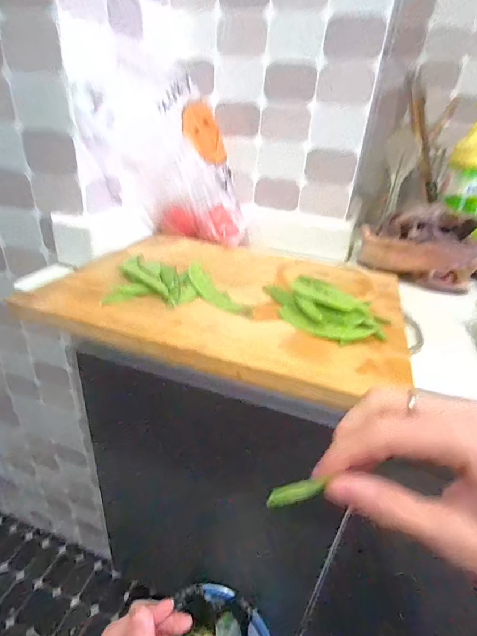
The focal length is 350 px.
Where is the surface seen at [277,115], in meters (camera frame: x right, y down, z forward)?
(0.056, -0.293, 0.506)

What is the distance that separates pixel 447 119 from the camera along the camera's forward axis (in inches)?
26.30

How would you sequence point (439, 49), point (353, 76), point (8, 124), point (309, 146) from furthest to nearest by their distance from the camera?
1. point (439, 49)
2. point (309, 146)
3. point (353, 76)
4. point (8, 124)

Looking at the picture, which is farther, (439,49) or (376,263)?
(439,49)

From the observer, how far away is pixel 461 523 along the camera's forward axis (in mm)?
165

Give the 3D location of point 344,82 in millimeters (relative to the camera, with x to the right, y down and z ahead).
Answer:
(139, -310, 461)

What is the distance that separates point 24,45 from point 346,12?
37.0cm

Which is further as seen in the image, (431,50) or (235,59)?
(431,50)

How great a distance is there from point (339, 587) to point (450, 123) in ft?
3.250

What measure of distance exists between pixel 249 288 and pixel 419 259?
24.3cm

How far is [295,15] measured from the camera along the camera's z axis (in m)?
0.448

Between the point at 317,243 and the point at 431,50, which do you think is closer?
the point at 317,243

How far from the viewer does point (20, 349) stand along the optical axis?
0.580 meters

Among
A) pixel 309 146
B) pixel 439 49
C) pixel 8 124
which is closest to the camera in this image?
pixel 8 124

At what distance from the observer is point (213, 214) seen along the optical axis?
50.8 centimetres

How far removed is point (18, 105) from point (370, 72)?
1.399ft

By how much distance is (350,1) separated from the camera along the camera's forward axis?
420mm

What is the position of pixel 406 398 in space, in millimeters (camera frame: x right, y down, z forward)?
(96, 46, 201)

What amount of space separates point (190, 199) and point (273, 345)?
29.5 centimetres

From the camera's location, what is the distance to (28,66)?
1.217 feet

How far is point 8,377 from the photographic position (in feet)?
2.051

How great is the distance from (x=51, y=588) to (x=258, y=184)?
3.123ft

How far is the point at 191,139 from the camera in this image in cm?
49.0
